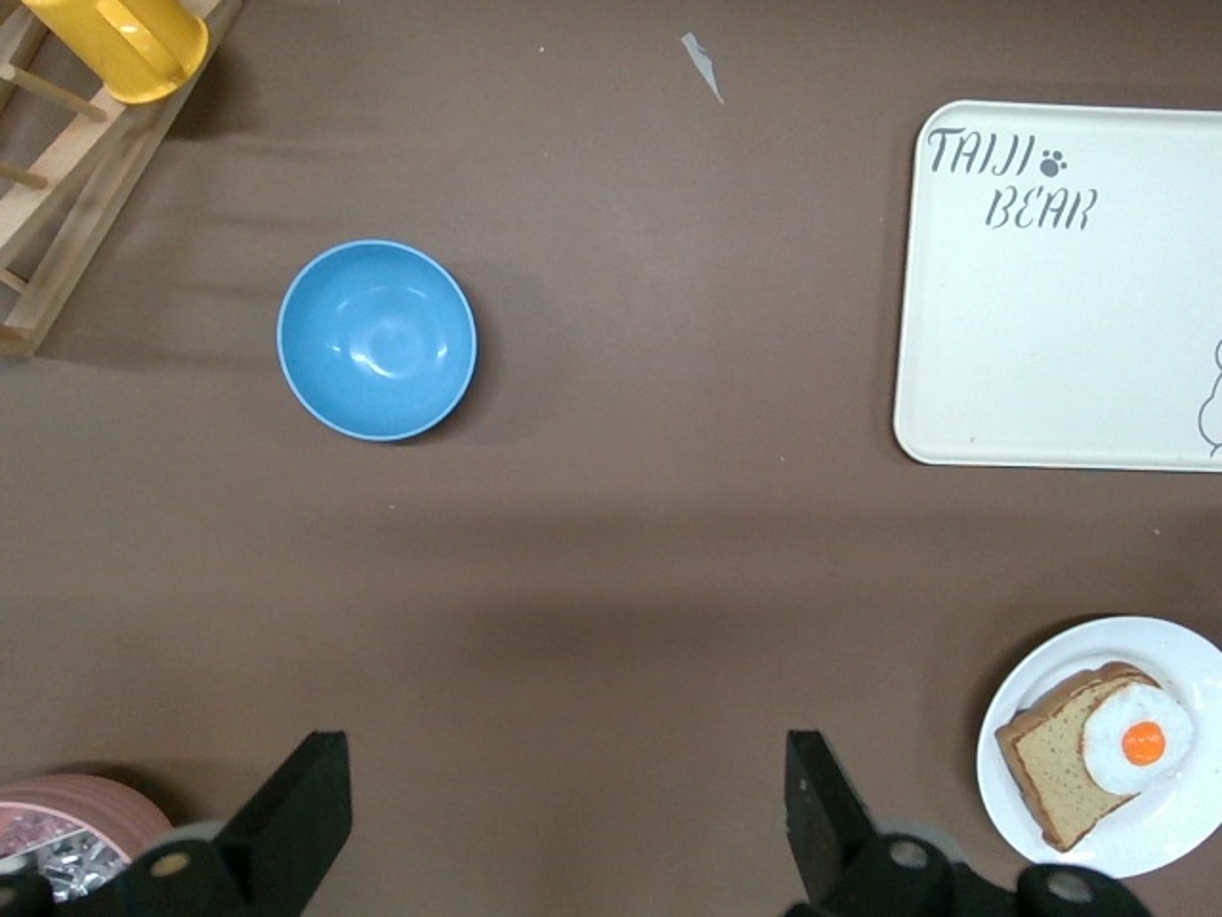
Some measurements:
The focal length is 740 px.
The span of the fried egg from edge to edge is 9 cm.
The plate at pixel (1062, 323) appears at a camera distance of 56 cm.
